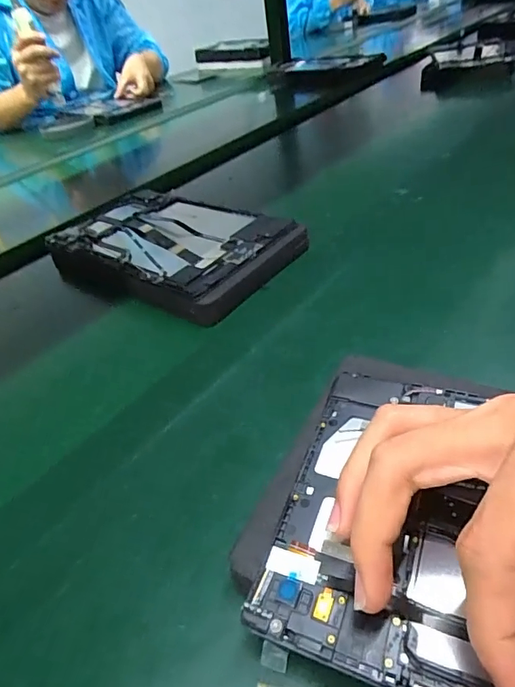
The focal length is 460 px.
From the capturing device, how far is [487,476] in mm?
170

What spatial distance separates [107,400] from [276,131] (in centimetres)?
72.0

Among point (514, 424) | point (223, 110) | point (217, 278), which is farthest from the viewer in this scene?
point (223, 110)

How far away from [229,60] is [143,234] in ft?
3.682

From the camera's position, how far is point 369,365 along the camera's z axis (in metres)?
0.286

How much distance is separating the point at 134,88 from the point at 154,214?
81.5 cm

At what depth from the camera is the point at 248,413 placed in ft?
0.997

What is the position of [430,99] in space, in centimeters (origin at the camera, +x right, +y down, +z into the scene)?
(33.5, -47.2, 89.3)

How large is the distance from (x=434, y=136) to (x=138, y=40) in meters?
0.915

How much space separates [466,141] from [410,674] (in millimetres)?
1023

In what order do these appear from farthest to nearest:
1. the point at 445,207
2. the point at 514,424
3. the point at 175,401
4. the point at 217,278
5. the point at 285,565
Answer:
1. the point at 445,207
2. the point at 217,278
3. the point at 175,401
4. the point at 285,565
5. the point at 514,424

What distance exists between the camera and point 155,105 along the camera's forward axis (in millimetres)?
1065

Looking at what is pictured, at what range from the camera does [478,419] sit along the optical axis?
0.175 m

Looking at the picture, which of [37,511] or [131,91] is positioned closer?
[37,511]

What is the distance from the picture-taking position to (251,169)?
0.795 m

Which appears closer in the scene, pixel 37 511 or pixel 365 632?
pixel 365 632

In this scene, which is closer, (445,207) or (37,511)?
(37,511)

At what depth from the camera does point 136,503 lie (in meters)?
0.262

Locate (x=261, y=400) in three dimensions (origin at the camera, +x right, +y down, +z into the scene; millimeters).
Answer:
(3, 38, 311)

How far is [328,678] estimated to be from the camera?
16.8 centimetres

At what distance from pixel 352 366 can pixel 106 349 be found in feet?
0.700

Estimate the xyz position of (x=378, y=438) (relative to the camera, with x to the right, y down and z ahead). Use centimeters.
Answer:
(5.0, 3.9, 19.0)

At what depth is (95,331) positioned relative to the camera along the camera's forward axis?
42.1 cm
